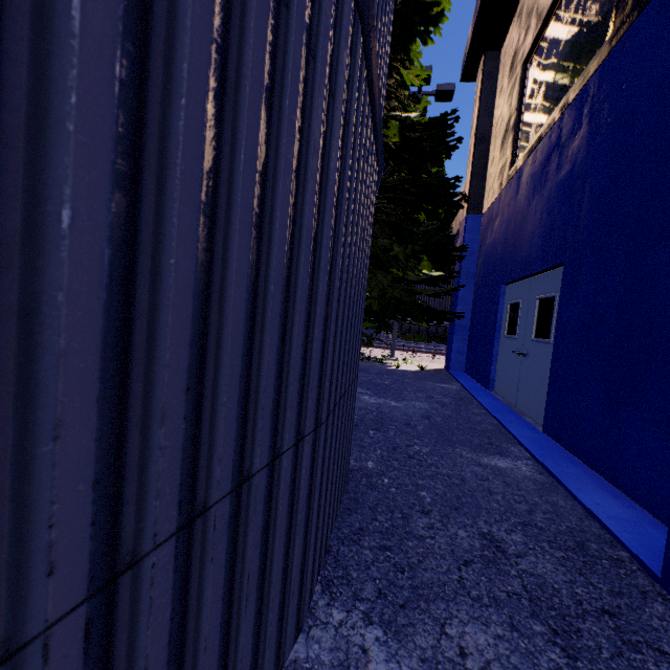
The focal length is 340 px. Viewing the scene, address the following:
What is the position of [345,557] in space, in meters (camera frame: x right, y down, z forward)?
(0.07, 1.37, 2.06)

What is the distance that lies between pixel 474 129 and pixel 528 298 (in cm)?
733

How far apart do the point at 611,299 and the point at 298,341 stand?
13.1 ft

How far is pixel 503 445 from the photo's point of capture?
4.36m

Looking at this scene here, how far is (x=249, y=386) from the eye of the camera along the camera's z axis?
3.03ft

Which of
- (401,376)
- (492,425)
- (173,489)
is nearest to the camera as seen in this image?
(173,489)

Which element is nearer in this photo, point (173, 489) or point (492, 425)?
point (173, 489)

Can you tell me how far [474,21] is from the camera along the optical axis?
9.51 m

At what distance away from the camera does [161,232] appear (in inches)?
23.6

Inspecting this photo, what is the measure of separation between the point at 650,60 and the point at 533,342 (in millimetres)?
3849

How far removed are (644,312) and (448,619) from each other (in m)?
3.20

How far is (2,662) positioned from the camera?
439 millimetres

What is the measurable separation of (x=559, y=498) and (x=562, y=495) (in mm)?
99

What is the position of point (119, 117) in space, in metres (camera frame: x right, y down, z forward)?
(-0.33, -0.33, 0.51)

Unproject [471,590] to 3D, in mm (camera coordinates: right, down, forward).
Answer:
(769, 1442, 1887)

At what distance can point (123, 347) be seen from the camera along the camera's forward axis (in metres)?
0.55

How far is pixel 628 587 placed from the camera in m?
2.03

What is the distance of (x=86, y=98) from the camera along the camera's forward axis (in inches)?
18.2

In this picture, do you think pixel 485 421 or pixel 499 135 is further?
pixel 499 135

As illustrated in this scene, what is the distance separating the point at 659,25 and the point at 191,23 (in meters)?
5.11

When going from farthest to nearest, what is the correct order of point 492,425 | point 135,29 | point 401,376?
point 401,376
point 492,425
point 135,29

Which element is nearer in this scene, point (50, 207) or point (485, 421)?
point (50, 207)

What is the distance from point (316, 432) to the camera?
1.46 m
